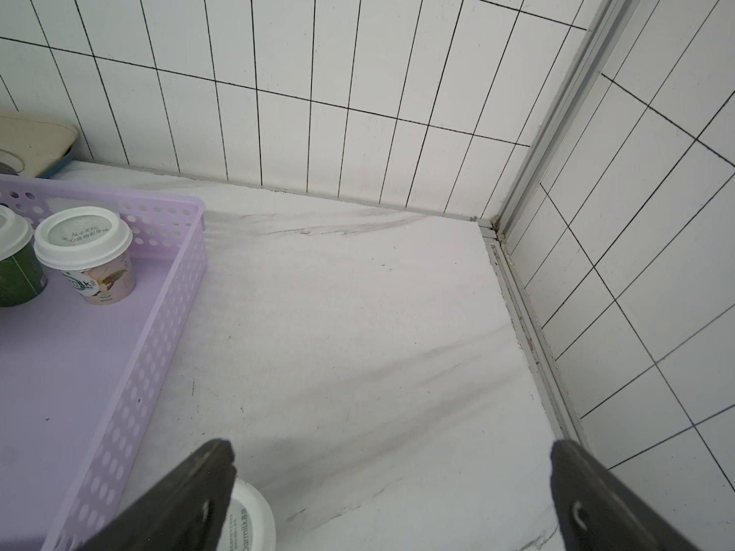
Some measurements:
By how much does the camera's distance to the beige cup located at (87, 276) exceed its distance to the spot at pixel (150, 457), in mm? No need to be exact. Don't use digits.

Forty-seven millimetres.

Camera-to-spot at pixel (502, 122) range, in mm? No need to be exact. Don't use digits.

Five hundred seventeen millimetres.

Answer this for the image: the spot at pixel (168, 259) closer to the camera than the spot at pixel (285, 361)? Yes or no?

No.

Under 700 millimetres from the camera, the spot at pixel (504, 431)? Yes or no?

Yes.

